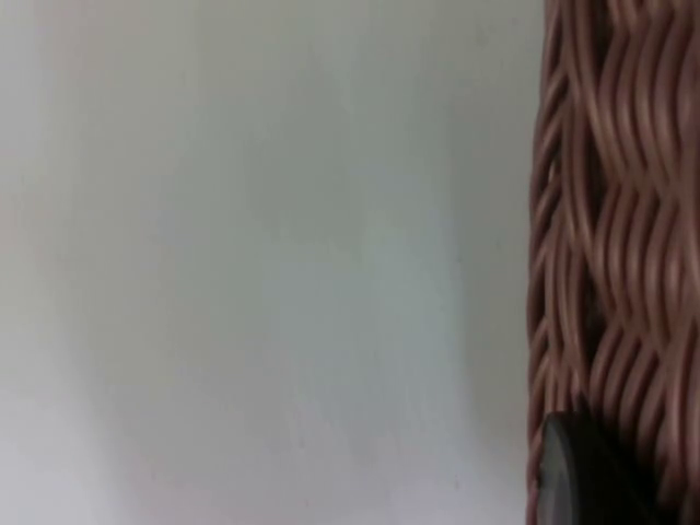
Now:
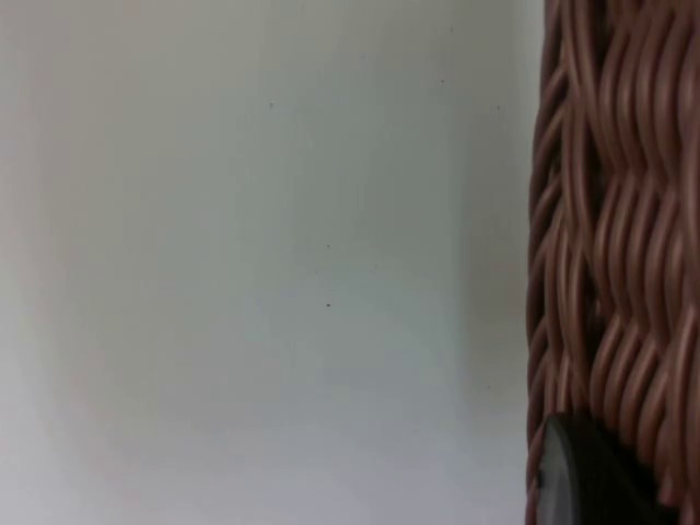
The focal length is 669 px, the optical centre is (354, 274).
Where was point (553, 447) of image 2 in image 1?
on the gripper
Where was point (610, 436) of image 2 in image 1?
on the gripper
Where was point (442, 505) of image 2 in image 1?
out of view
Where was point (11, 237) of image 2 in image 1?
out of view
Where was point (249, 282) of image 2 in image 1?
out of view
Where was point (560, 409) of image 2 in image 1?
on the gripper
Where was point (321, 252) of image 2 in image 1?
out of view
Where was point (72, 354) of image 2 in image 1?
out of view
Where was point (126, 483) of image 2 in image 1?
out of view
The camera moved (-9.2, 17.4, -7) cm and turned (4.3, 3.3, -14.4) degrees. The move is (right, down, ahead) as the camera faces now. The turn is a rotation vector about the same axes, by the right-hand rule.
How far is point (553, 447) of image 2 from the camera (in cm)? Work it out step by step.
Same point in image 1: it moves with the camera, so can't triangulate
Depth by eye ≈ 10.4 cm
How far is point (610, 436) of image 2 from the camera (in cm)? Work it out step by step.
Same point in image 1: it moves with the camera, so can't triangulate
Depth by eye ≈ 10.1 cm
